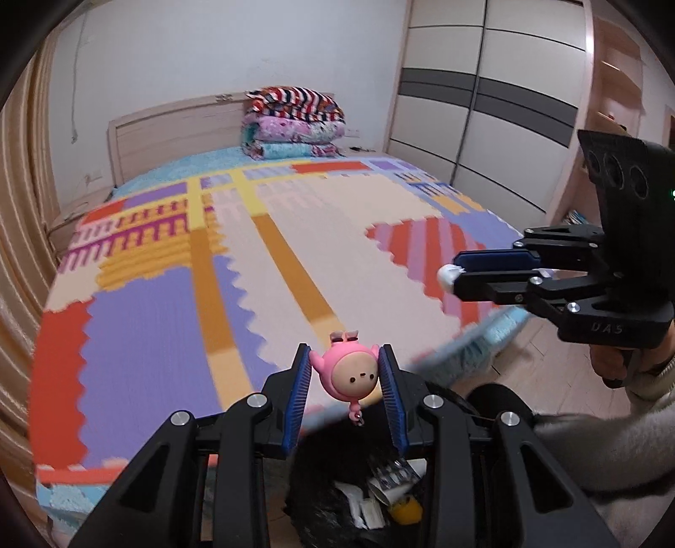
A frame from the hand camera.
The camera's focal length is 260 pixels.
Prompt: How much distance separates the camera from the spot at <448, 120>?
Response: The range from the camera to the spot at <448, 120> is 1.65 m.

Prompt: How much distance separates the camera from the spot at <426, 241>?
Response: The range from the camera to the spot at <426, 241> is 0.34 m.

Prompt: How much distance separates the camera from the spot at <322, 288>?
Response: The range from the camera to the spot at <322, 288> is 0.25 m.

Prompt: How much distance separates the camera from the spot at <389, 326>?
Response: The range from the camera to the spot at <389, 326> is 0.22 m.

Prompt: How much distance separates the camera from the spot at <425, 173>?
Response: The range from the camera to the spot at <425, 173> is 0.60 m.

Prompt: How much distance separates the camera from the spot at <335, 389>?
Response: The range from the camera to the spot at <335, 389> is 0.11 m.

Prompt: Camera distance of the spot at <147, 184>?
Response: The camera sees the spot at <147, 184> at a depth of 1.13 m.

